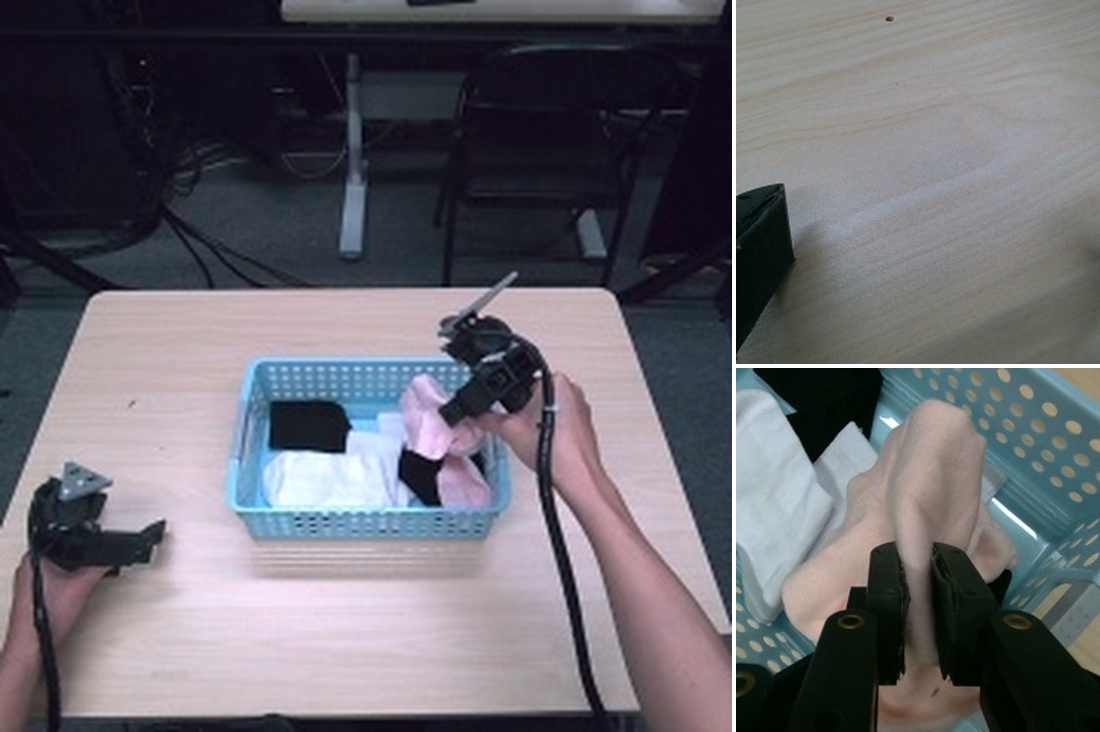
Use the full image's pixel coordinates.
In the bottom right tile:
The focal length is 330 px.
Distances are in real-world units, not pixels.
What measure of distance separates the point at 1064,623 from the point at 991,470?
123 mm

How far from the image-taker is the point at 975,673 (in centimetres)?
8.1

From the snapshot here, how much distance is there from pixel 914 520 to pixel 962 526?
0.145 ft

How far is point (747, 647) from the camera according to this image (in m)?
0.17

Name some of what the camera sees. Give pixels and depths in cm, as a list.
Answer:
- white cloth (753, 497): 21.8 cm
- pink cloth (921, 482): 10.8 cm

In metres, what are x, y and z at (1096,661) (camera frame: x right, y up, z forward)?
(0.114, -0.072, 0.223)

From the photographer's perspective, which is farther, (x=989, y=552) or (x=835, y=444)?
(x=835, y=444)

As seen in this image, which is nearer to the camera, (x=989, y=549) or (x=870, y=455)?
(x=989, y=549)

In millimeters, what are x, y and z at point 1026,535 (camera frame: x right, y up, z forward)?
(73, 10, 233)

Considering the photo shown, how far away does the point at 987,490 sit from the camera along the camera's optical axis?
231 millimetres

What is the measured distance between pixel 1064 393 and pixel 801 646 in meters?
0.21

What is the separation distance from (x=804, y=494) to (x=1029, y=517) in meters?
0.15

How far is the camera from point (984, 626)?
0.08 metres

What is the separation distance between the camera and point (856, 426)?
0.735ft

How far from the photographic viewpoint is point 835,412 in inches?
9.08

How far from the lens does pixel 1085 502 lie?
0.21 meters

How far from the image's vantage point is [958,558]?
9.7cm

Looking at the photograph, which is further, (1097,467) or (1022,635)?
(1097,467)
